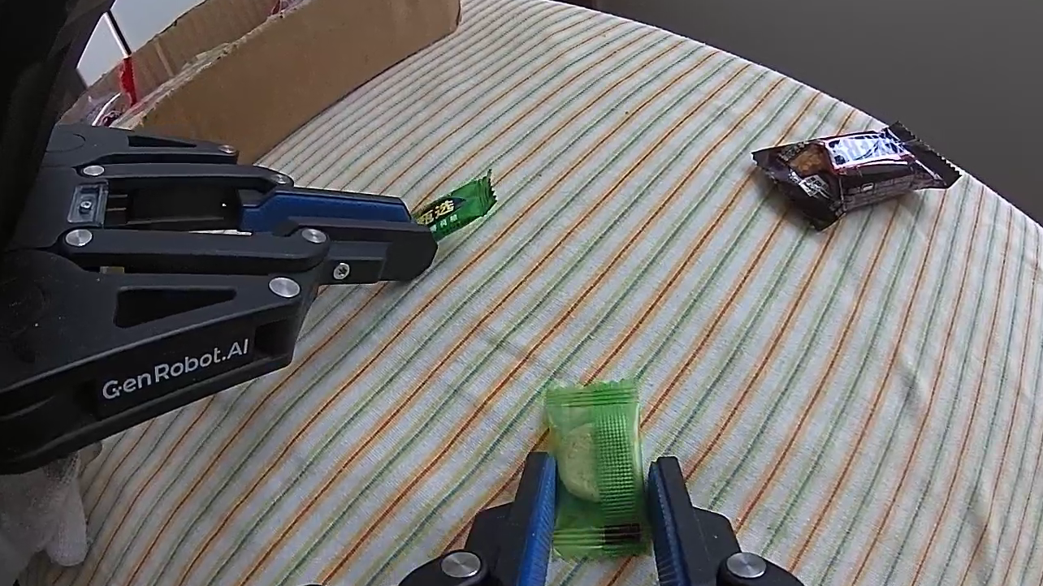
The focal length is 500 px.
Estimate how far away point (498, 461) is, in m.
0.128
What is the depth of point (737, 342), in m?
0.145
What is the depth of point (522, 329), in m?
0.148
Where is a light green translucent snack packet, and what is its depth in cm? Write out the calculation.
Position in the image: (595, 444)
Edges: (590, 385), (602, 556)
Size in pixels = √((602 − 590)² + (556 − 385)²) = 171 px
Real size ≈ 4.5 cm
Depth = focal length × real size ÷ size in pixels = 500 × 4.5 ÷ 171 = 13.2 cm
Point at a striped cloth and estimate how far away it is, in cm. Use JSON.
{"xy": [911, 396], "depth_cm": 13.5}
